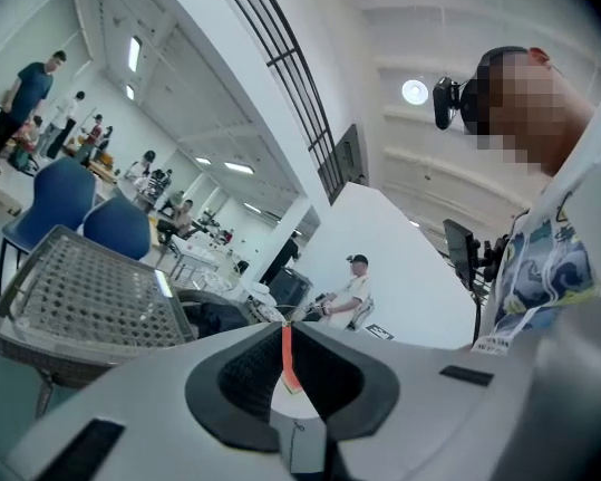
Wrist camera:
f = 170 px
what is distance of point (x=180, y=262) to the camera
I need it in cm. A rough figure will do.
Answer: about 176 centimeters
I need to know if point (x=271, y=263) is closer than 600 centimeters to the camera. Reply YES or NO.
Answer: YES
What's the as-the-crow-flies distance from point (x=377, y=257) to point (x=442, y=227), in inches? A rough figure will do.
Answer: about 197 inches
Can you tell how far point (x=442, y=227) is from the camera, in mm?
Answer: about 5759 millimeters
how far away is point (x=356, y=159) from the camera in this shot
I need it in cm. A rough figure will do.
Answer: about 581 centimeters
